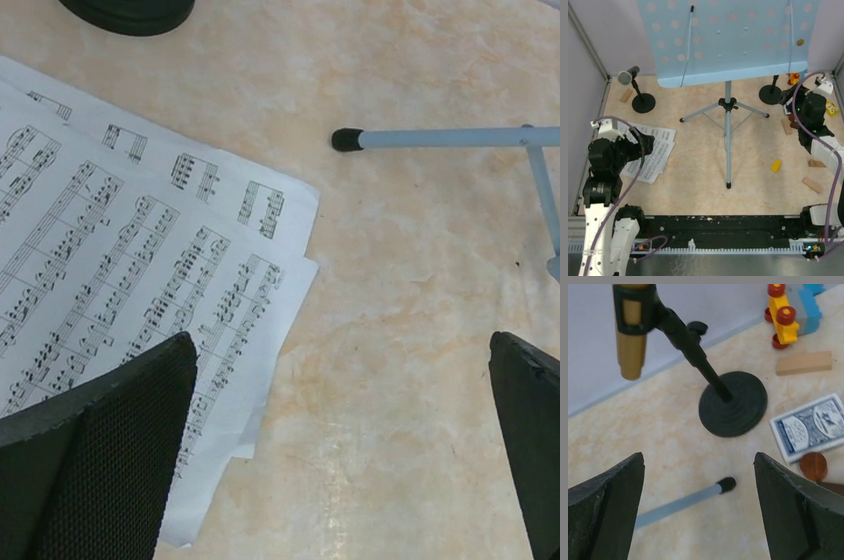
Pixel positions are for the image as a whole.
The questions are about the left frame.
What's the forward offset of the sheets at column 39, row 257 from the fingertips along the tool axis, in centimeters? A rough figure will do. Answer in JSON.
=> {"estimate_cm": 13}
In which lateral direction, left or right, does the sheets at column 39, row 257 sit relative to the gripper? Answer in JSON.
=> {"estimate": "left"}
